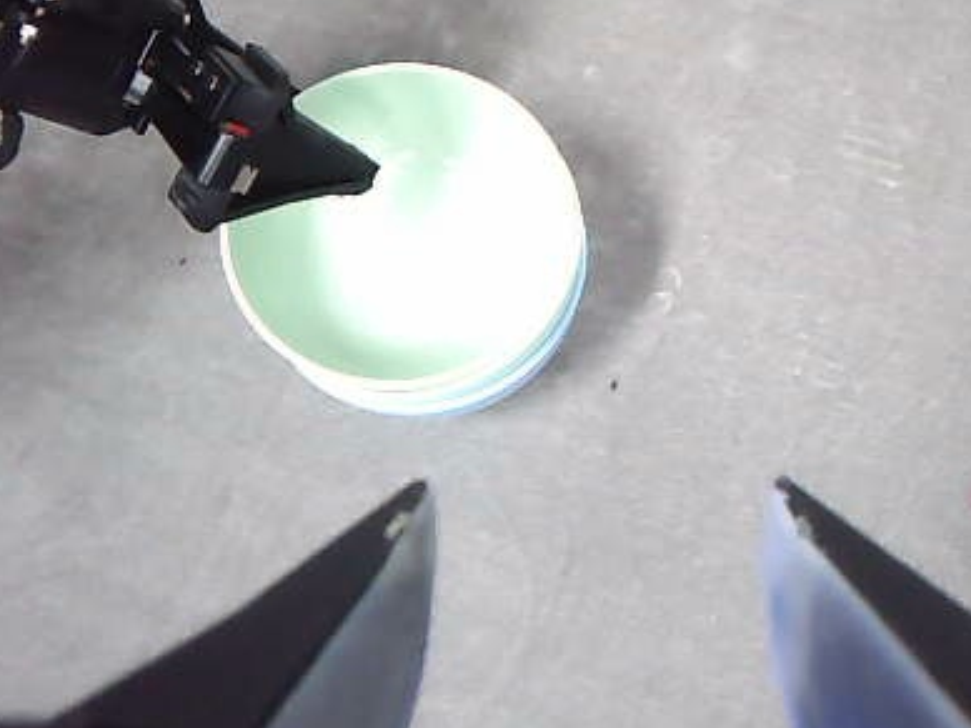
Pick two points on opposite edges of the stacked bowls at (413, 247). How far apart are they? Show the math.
True size ≈ 13.8 cm
Edges: (328, 393), (504, 92)
Size in the image = sqrt((504 - 328)^2 + (393 - 92)^2) = 349 px
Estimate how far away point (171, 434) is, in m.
0.495
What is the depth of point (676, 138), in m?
0.538
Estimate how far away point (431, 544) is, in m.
0.126
